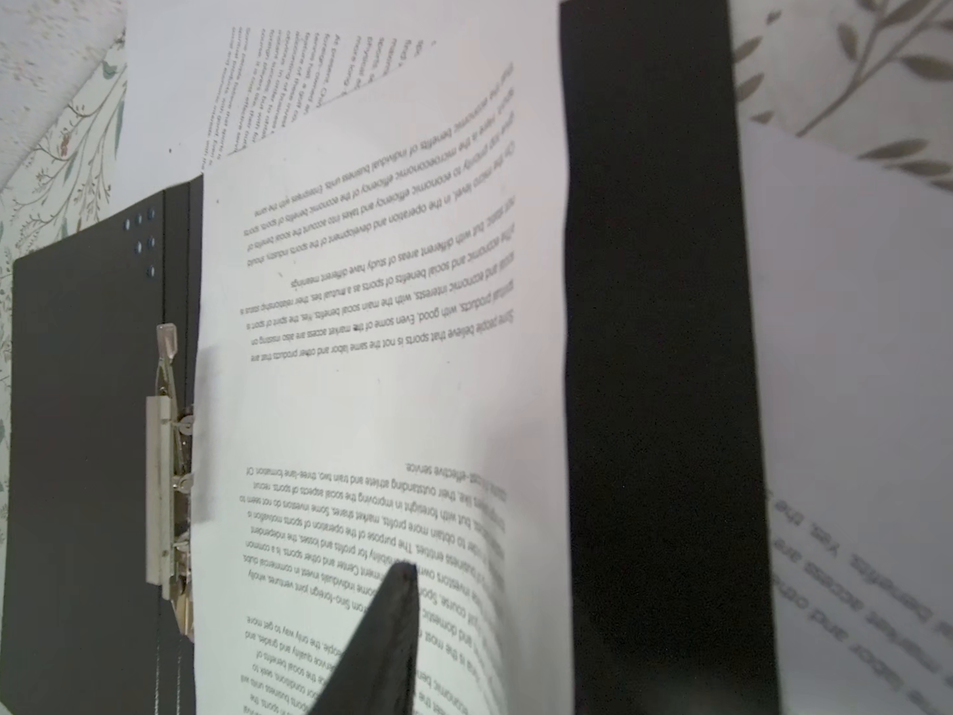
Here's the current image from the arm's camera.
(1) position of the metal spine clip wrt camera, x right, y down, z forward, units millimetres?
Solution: (-124, 33, 179)
